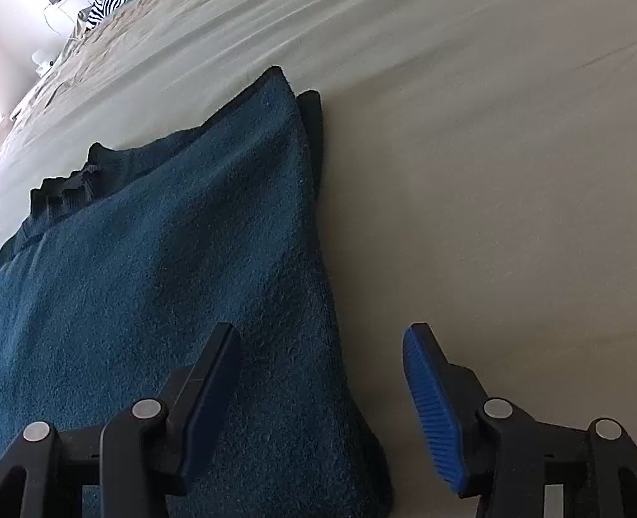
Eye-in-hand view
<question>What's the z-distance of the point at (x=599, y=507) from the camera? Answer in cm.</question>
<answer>About 4.5 centimeters.</answer>
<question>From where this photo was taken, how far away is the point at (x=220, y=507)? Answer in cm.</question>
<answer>About 13.0 centimeters.</answer>
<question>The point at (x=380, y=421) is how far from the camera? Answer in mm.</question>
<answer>About 138 millimeters.</answer>
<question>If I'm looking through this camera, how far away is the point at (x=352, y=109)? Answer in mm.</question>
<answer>About 232 millimeters.</answer>
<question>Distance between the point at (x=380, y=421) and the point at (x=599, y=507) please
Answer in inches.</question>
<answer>About 3.9 inches.</answer>
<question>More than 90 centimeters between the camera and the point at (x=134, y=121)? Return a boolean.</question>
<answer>False</answer>
